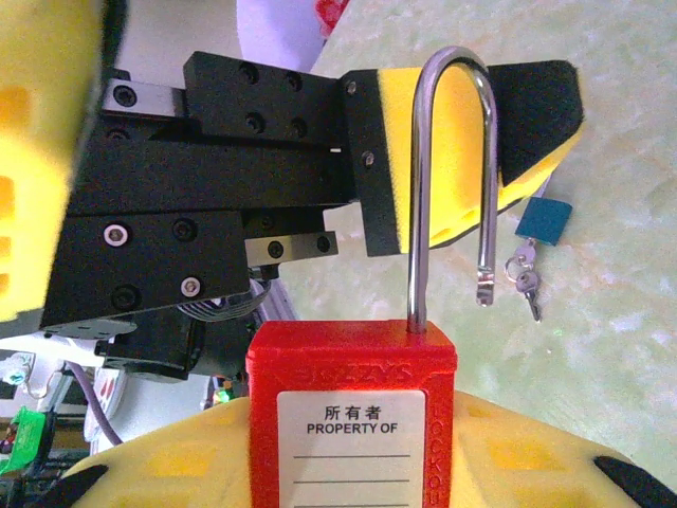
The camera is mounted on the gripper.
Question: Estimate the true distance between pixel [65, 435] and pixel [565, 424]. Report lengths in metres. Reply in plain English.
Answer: The distance is about 3.085 m.

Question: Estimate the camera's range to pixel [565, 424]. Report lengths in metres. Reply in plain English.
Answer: It's about 0.205 m away.

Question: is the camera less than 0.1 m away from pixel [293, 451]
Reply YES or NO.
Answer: YES

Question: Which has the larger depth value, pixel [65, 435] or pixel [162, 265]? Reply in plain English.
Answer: The farther one is pixel [65, 435].

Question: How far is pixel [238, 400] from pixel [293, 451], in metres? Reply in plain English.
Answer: About 0.019 m apart.

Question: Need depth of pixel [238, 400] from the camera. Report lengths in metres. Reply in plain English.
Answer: 0.087 m from the camera.

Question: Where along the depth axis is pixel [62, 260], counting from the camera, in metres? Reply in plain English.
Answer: Roughly 0.090 m.

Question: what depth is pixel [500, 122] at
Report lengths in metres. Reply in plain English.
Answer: Close to 0.099 m.

